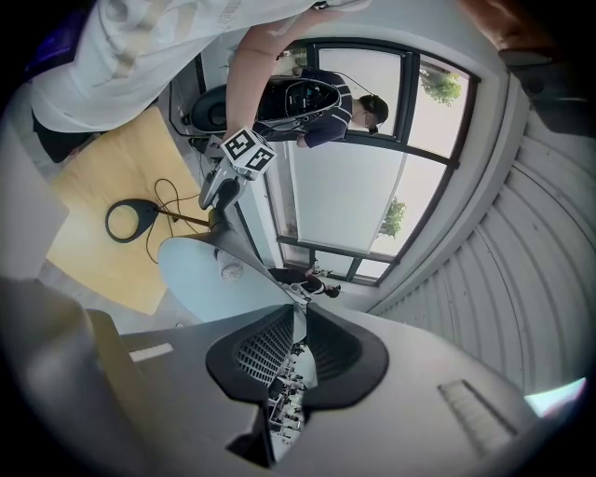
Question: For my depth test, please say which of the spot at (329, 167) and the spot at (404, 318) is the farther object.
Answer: spot at (404, 318)

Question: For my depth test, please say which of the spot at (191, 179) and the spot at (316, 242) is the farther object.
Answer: spot at (316, 242)

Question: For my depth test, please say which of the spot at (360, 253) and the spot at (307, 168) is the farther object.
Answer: spot at (360, 253)

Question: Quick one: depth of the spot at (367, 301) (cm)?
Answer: 281

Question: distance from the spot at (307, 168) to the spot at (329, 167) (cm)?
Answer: 26

